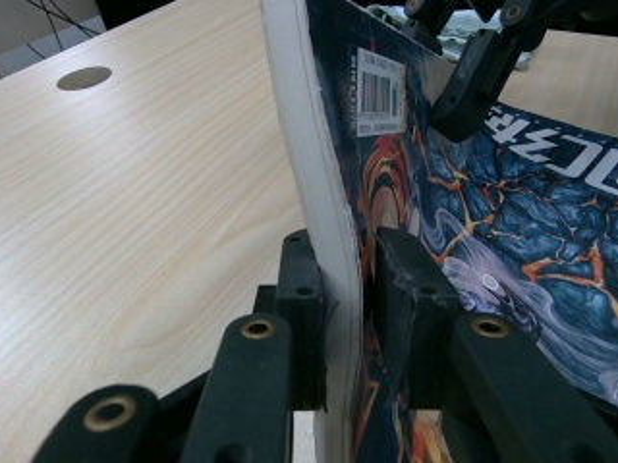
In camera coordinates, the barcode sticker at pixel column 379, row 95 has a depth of 4.7 in.
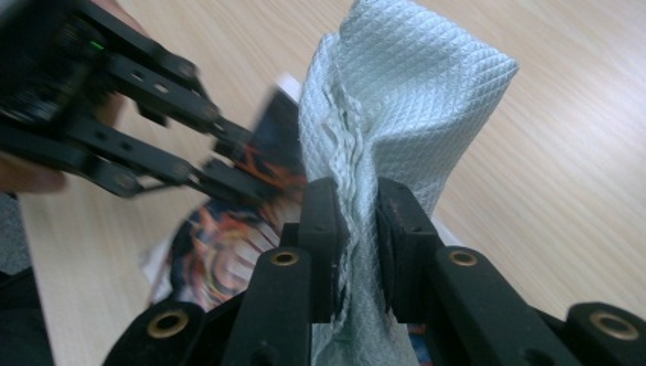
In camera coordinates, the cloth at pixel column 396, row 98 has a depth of 3.8 in.
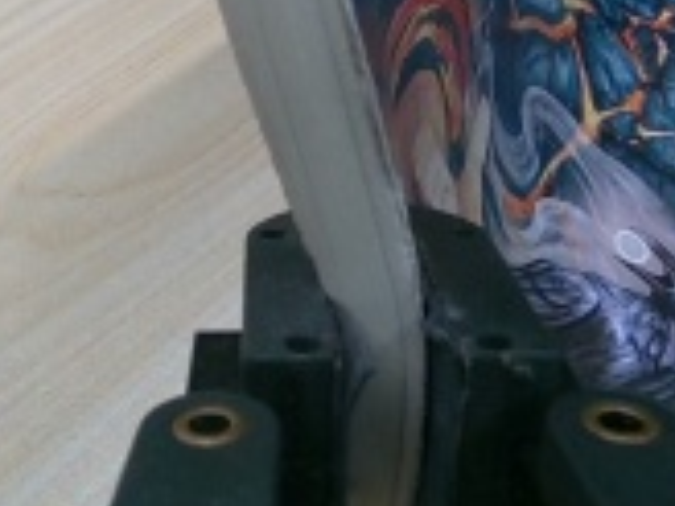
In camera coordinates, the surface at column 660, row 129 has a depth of 7.9 in.
